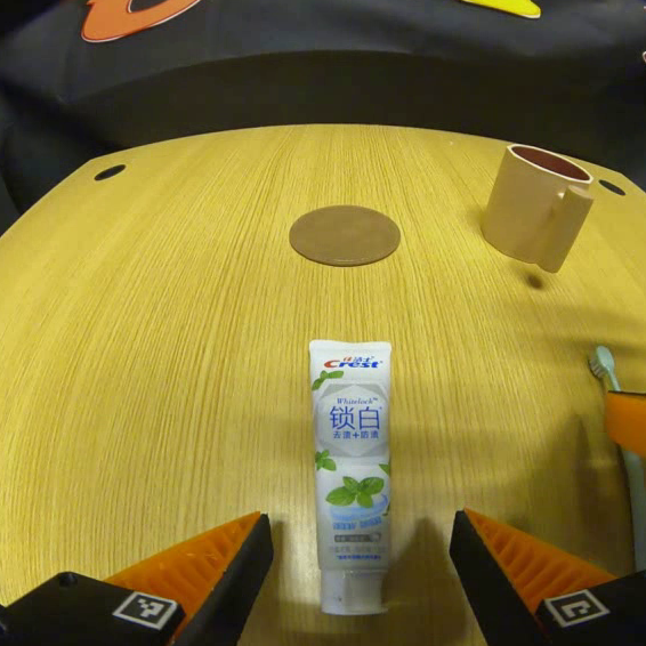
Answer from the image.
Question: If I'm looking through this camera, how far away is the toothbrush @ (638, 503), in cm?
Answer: 14.8 centimetres or so.

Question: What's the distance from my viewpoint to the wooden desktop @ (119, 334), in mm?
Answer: I'd estimate 192 millimetres.

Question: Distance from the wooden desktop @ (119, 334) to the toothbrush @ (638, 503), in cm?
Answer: About 33.4 centimetres, straight-line.

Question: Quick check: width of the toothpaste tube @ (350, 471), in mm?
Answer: Looks like 30 millimetres.

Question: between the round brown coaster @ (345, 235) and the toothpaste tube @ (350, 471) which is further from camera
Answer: The more distant is the round brown coaster.

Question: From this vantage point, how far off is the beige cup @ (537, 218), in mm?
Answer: It's about 220 millimetres away.

